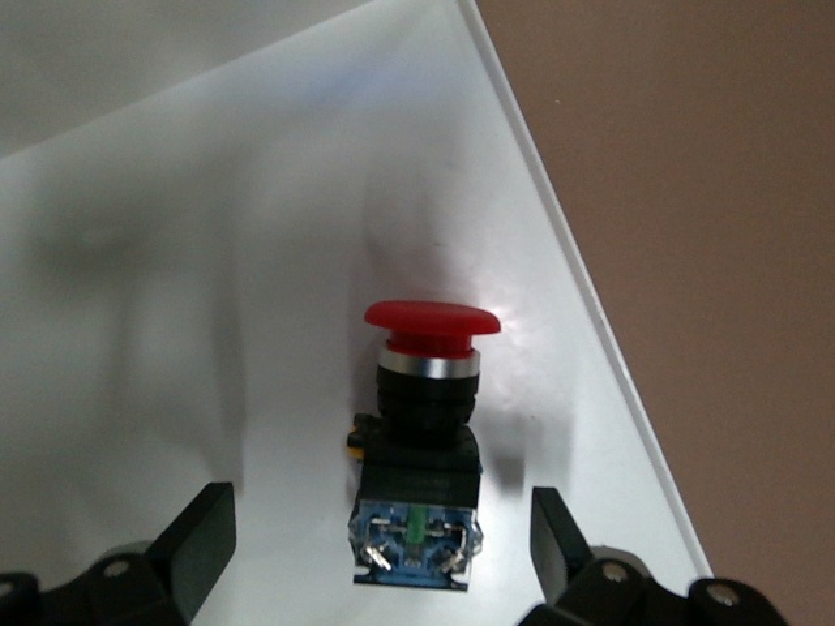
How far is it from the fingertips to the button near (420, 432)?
3.4 cm.
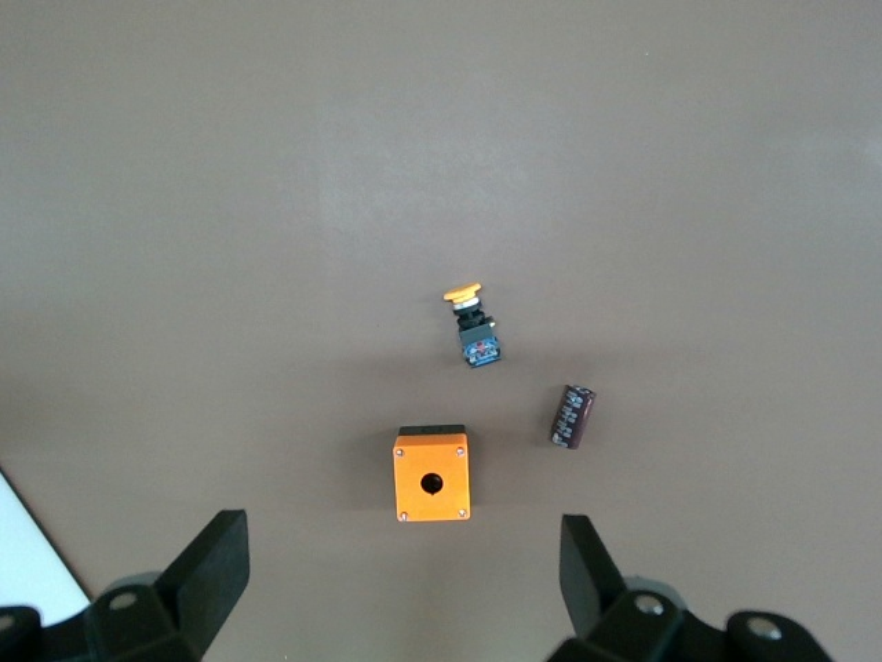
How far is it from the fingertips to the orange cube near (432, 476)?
37.8 cm.
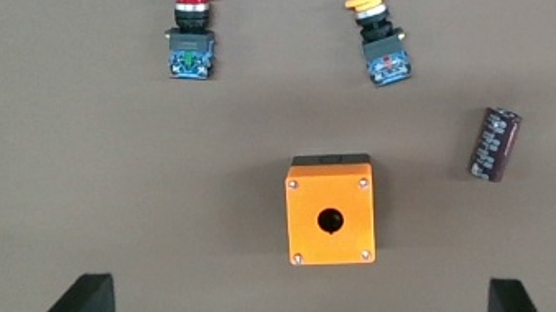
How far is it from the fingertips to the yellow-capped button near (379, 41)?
39.0 cm.
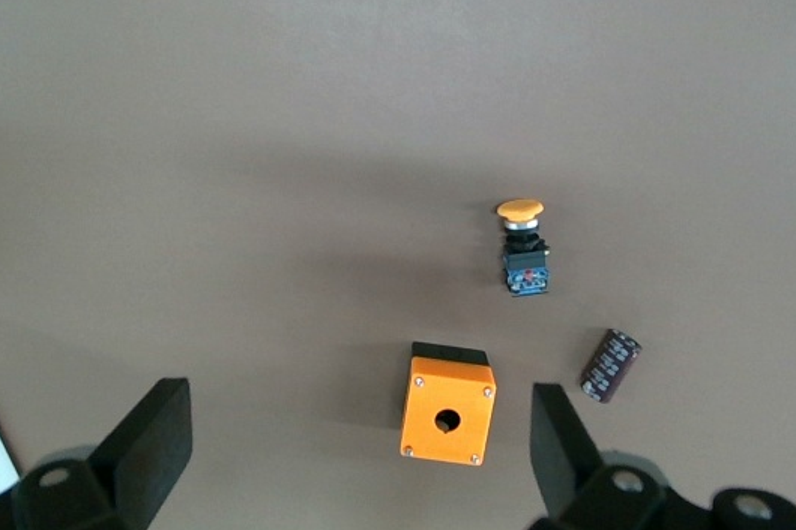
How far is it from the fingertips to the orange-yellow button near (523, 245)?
35.5 cm.
